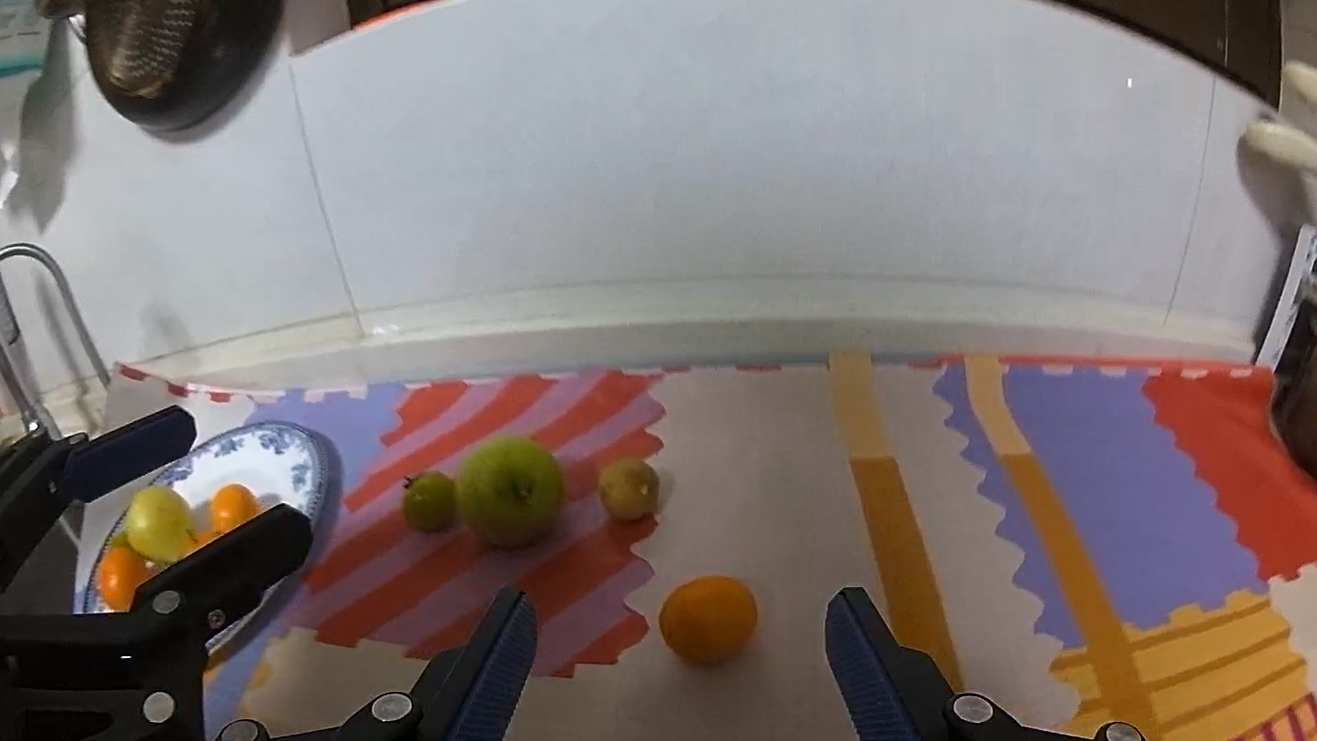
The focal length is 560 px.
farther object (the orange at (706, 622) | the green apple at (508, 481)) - the green apple
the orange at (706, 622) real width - 3.6 cm
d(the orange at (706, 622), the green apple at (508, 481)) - 10.1 cm
